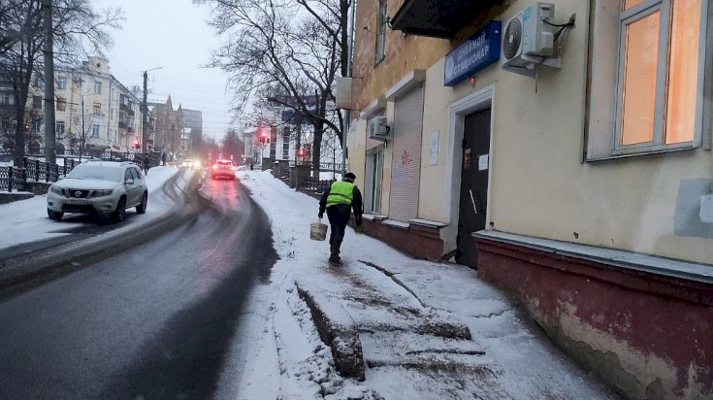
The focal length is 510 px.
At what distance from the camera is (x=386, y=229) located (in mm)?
11593

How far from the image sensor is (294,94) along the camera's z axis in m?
28.7

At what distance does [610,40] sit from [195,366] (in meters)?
4.68

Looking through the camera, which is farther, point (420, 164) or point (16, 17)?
point (16, 17)

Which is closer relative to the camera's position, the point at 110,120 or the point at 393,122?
the point at 393,122

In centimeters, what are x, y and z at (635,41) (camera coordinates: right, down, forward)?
(247, -140, 451)

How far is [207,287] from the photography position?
22.7 ft

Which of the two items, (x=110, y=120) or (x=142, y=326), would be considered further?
(x=110, y=120)

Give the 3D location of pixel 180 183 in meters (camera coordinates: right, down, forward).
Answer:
(-11.53, -1.05, 33.46)

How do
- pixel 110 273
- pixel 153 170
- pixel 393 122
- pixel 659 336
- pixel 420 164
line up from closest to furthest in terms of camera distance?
pixel 659 336 < pixel 110 273 < pixel 420 164 < pixel 393 122 < pixel 153 170

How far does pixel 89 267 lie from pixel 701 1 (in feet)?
26.2

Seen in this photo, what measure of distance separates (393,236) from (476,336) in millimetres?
6208

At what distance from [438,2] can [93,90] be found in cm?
7812

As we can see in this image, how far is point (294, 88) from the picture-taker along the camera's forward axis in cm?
2875

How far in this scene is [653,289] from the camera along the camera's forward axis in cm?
365

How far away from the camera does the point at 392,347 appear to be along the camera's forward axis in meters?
4.39

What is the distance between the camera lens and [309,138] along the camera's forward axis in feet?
171

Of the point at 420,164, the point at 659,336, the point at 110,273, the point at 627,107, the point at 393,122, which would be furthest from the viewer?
the point at 393,122

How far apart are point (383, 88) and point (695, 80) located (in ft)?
31.8

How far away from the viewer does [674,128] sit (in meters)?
3.97

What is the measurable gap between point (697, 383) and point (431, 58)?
24.5ft

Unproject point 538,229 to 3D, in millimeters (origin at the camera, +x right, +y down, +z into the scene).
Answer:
(1958, 317, 5474)

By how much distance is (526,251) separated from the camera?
536cm
